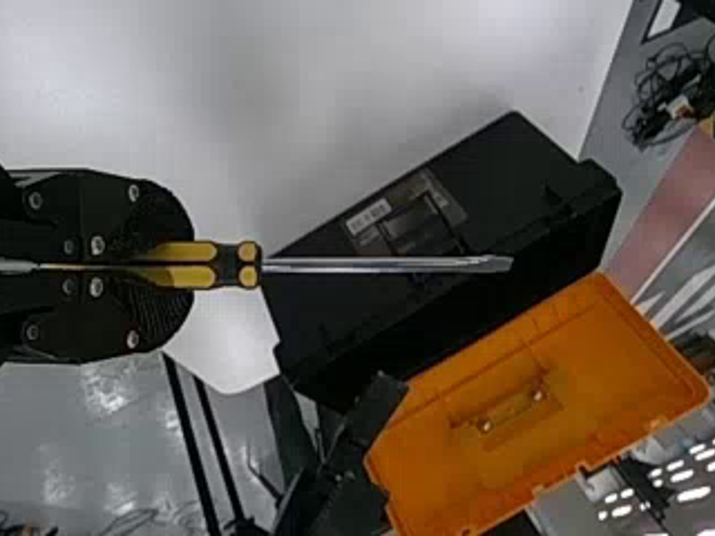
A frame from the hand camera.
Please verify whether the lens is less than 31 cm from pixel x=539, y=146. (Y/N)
N.
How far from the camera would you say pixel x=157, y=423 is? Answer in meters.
~2.365 m.
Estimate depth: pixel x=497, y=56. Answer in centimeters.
~45.4 cm.
